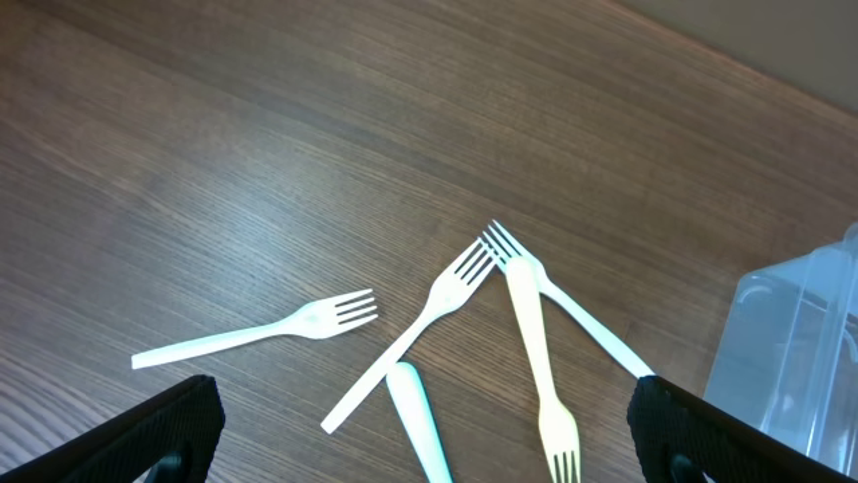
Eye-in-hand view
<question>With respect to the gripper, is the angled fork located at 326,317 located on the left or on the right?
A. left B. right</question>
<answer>A</answer>
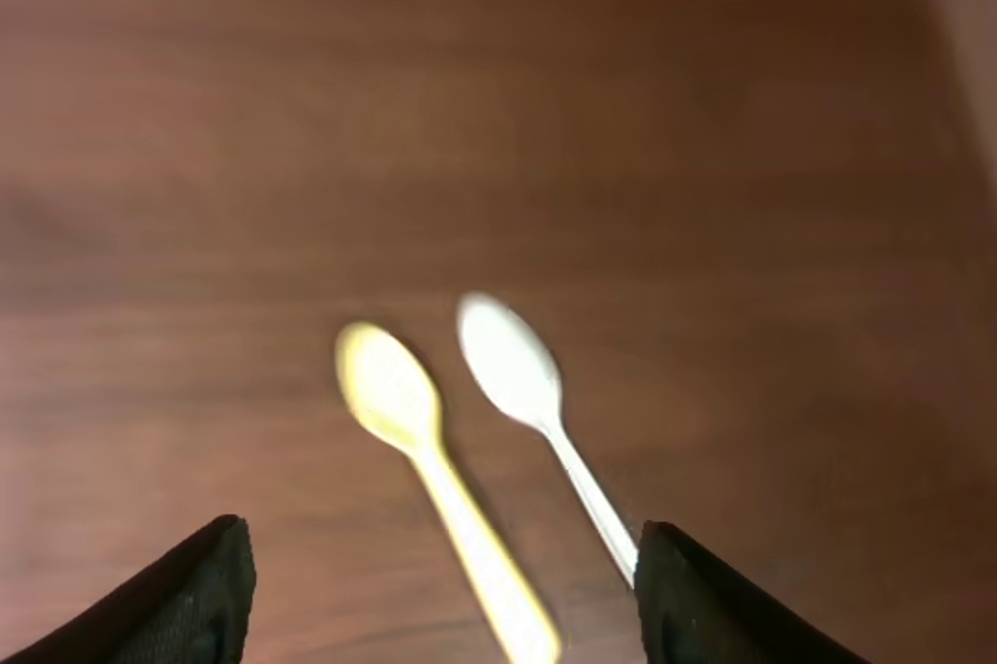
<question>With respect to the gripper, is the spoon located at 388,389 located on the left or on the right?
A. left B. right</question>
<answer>A</answer>
